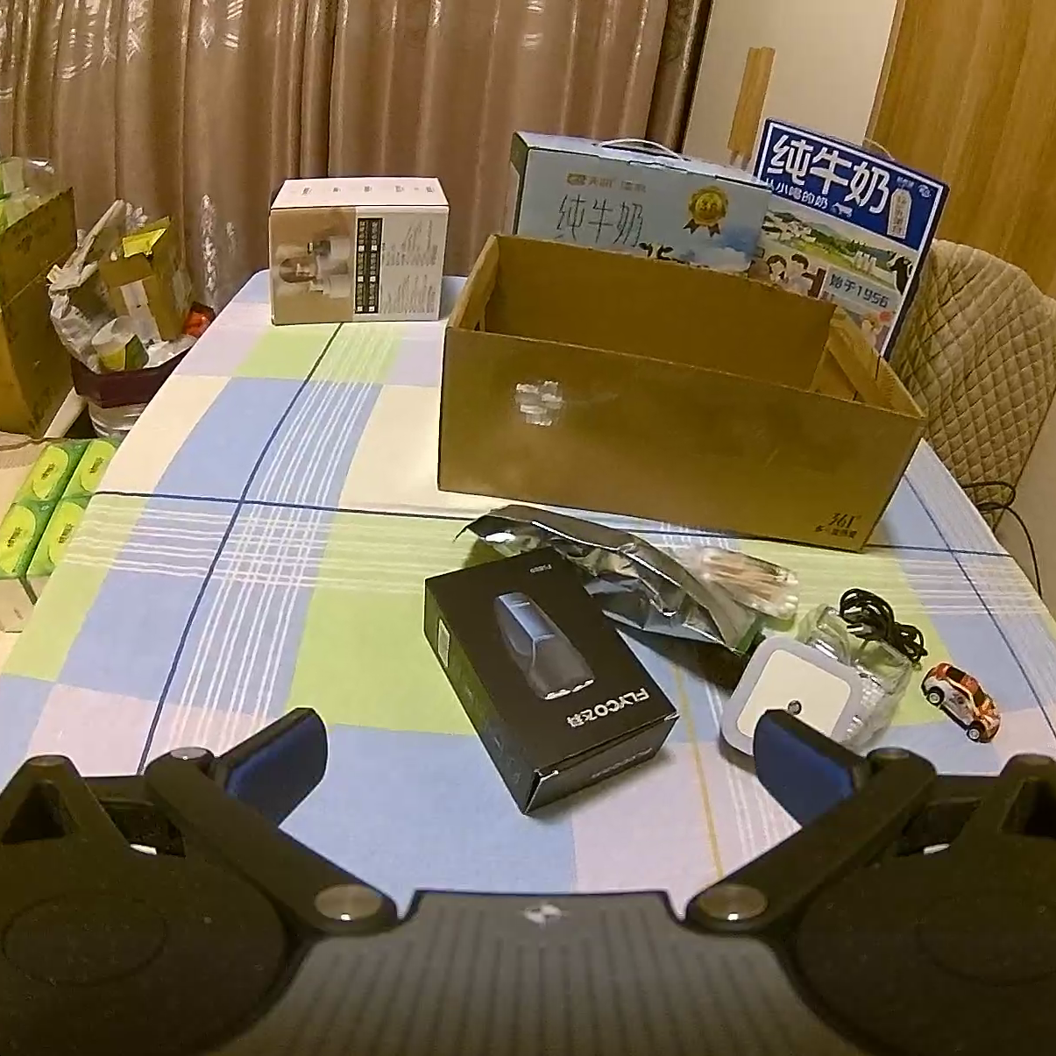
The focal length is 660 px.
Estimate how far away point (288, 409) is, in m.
0.511
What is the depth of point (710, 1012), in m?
0.045
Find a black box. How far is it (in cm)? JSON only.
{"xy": [550, 686], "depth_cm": 29.8}
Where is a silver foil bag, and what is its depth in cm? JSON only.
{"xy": [638, 583], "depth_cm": 36.4}
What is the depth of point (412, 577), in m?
0.399
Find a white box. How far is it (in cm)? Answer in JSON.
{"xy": [356, 247], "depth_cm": 57.9}
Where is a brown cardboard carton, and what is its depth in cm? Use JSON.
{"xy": [599, 381], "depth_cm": 39.0}
